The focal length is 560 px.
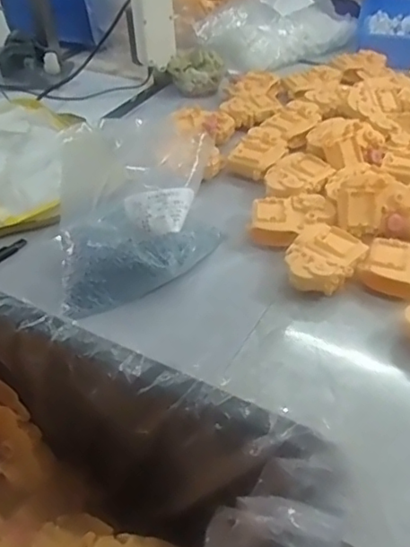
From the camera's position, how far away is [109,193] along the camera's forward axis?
1.906 ft

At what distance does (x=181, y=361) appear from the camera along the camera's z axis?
0.553m

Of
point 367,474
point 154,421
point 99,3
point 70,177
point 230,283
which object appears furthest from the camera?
point 99,3

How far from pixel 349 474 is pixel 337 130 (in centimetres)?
45.5

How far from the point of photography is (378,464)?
45.4 cm

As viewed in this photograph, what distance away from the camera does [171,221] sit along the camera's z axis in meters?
0.571

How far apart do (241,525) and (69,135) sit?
1.325 ft

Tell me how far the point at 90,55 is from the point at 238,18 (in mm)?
323

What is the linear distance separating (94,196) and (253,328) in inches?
8.30

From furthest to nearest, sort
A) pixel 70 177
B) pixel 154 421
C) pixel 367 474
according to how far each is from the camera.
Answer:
pixel 70 177, pixel 367 474, pixel 154 421

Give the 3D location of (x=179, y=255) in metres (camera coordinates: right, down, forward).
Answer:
(-0.026, -0.019, 0.592)

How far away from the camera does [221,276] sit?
642mm

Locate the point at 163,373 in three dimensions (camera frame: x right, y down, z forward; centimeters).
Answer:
(-2.4, 5.7, 32.4)

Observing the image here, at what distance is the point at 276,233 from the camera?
2.085 feet

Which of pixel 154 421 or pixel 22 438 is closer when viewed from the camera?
pixel 154 421

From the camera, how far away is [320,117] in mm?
844

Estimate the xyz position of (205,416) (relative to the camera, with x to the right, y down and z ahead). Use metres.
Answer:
(0.001, 0.077, 0.305)

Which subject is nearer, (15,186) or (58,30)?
(15,186)

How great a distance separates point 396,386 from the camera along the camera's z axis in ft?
1.645

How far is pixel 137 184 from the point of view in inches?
23.11

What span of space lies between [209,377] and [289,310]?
0.116m

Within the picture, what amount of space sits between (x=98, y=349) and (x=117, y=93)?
73.8 cm

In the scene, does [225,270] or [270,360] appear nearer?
[270,360]
